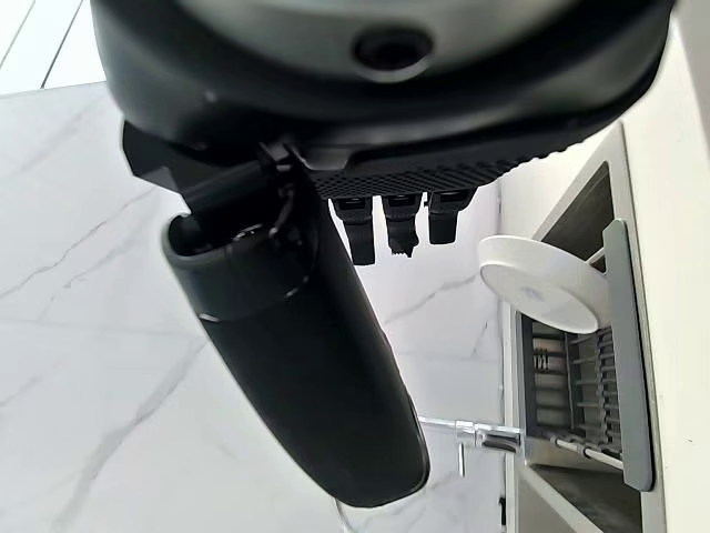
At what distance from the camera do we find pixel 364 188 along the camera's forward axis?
8.7cm

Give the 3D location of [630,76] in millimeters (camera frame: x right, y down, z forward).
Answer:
(45, -33, 54)

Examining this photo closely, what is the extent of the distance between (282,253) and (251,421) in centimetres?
62.7

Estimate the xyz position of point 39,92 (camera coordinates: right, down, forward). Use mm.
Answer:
(-927, -546, 979)

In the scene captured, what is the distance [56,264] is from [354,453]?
1.007m

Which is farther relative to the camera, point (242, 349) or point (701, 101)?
point (701, 101)

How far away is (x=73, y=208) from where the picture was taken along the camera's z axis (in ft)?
2.771

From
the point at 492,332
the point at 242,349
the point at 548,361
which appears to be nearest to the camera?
the point at 242,349

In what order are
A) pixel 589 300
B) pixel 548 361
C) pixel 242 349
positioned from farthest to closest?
pixel 548 361
pixel 589 300
pixel 242 349

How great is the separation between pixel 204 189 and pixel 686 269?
248mm

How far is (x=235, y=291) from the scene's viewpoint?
67 millimetres

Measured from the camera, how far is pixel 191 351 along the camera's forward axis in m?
0.671

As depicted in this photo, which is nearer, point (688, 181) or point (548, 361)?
point (688, 181)

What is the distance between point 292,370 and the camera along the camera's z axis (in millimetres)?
75

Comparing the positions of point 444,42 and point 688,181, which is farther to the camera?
point 688,181

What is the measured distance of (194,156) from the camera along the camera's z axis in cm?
6.0

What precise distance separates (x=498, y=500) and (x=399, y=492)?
61.2 cm

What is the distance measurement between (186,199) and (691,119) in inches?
11.75

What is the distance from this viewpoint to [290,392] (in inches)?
3.02

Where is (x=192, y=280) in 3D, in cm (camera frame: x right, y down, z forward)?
(-3.1, 0.0, 6.6)

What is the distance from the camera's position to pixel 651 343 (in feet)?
0.664

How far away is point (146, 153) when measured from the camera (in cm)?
5.9

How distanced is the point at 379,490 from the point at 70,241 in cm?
101.1
